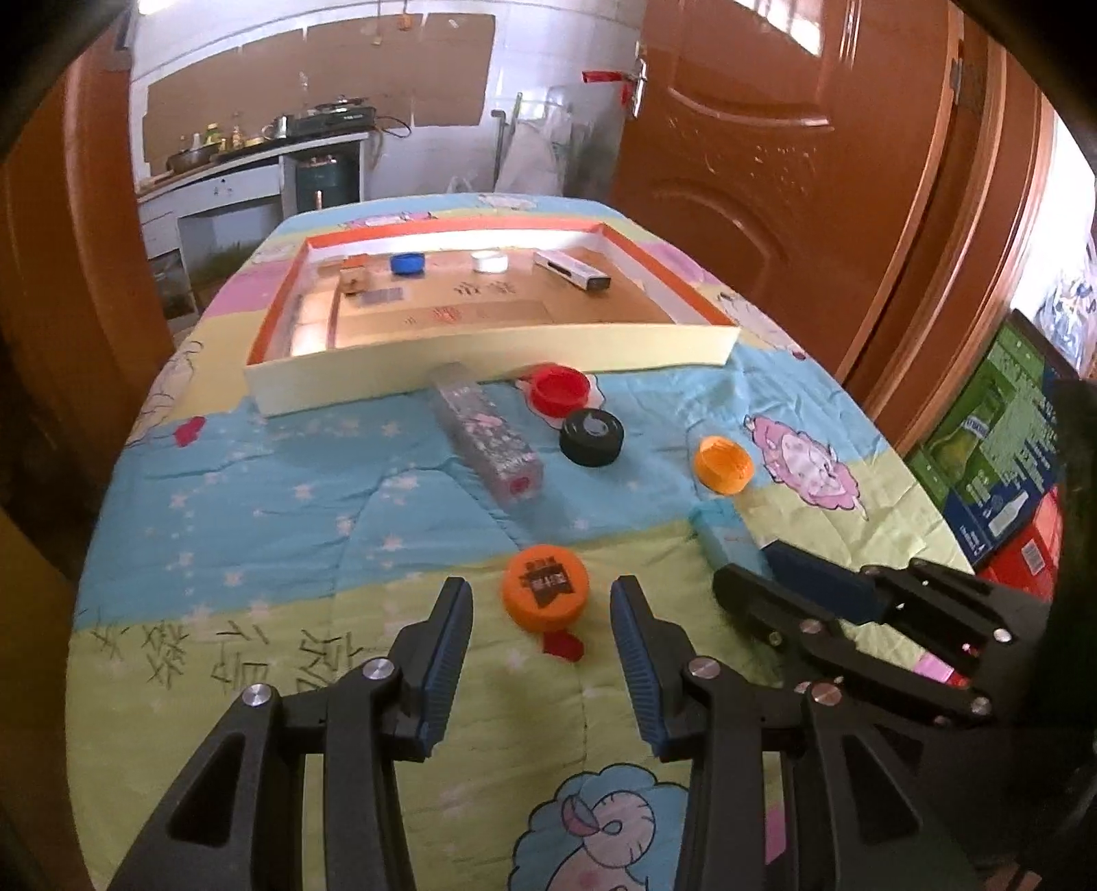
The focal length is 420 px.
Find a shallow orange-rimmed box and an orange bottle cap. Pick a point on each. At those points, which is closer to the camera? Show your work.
Shallow orange-rimmed box: pixel (382, 326), depth ~ 24.7 cm
Orange bottle cap: pixel (546, 582), depth ~ 14.0 cm
Compare the depths: 14.0 < 24.7
Closer: orange bottle cap
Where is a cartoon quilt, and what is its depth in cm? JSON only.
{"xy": [275, 552], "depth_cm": 14.0}
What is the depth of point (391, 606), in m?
0.14
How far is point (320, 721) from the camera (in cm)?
6.5
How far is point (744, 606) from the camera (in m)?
0.13
